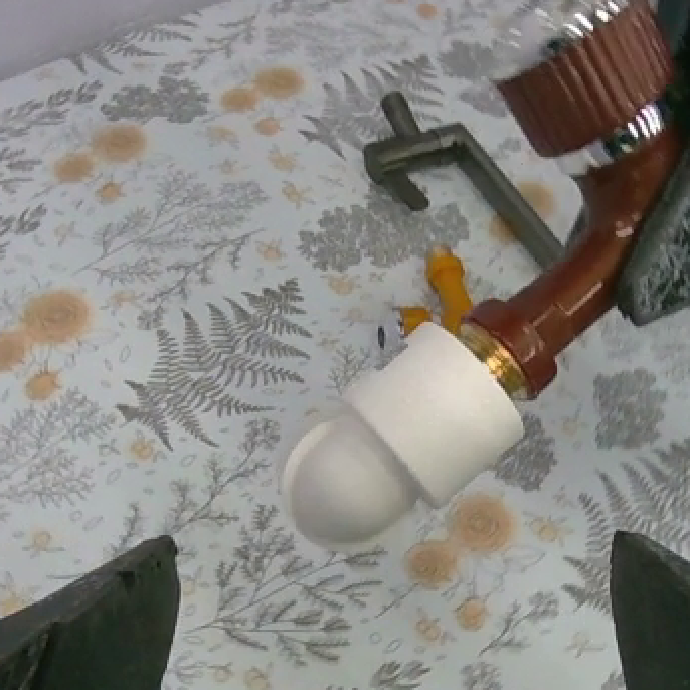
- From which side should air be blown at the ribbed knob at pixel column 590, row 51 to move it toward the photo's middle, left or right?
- Right.
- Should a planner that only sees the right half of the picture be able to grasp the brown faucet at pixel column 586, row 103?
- Yes.
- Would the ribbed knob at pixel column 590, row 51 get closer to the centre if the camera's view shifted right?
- Yes.
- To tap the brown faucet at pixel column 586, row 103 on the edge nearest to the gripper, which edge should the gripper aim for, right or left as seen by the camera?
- Left.
